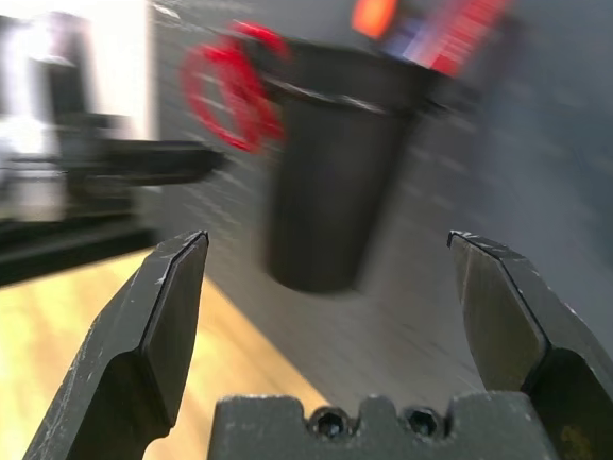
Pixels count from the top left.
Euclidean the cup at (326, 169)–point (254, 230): 24.9 cm.
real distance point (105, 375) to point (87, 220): 92.9 cm.
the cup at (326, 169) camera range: 19.4 cm.
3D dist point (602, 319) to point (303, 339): 25.8 cm.
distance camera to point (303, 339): 41.1 cm.
